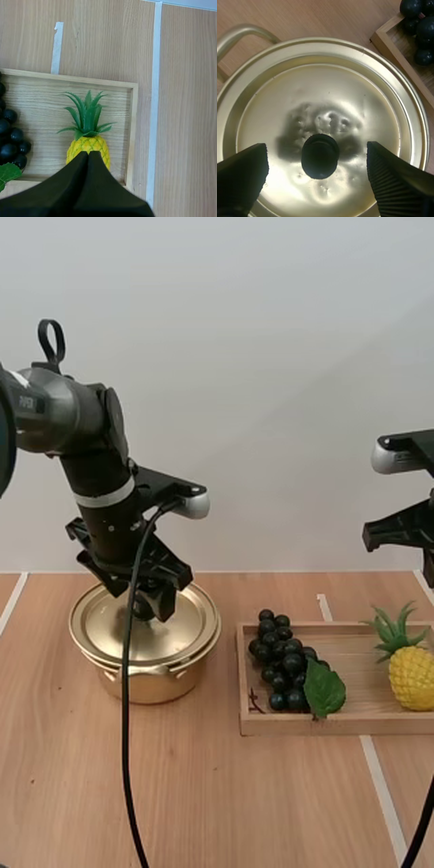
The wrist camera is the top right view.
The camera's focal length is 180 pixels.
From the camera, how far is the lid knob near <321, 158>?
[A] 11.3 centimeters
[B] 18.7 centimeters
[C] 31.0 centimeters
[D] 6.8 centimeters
A
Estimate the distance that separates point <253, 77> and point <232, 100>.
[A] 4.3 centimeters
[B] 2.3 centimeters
B
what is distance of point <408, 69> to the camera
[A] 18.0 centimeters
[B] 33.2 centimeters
A
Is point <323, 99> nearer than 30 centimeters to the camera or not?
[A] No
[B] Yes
B
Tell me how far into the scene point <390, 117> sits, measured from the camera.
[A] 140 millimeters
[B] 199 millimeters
A
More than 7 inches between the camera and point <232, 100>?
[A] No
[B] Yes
A
